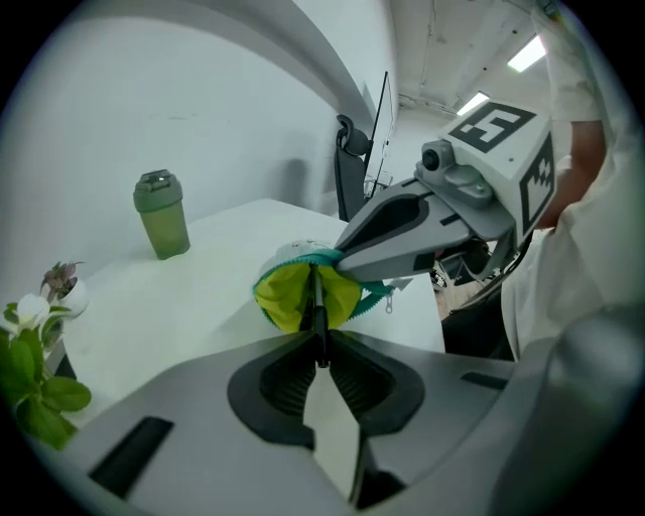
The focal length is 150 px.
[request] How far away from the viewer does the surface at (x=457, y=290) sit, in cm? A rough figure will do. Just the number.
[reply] 154
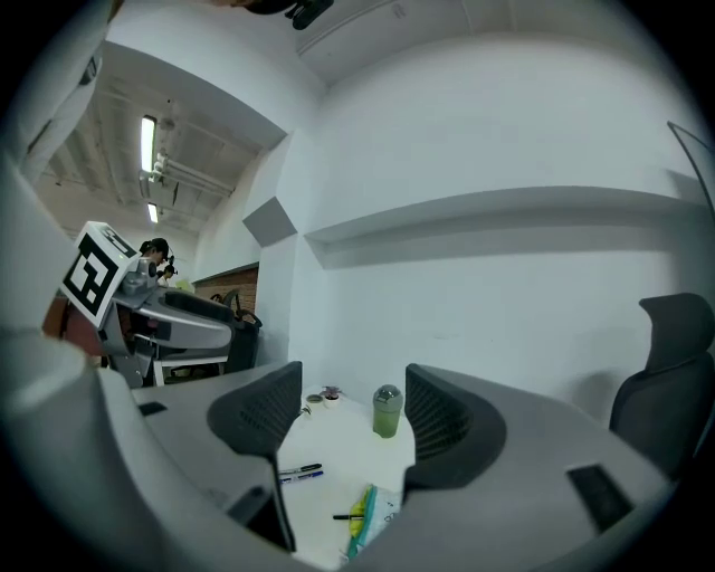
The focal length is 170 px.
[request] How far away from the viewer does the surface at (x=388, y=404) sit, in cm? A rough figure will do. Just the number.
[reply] 39
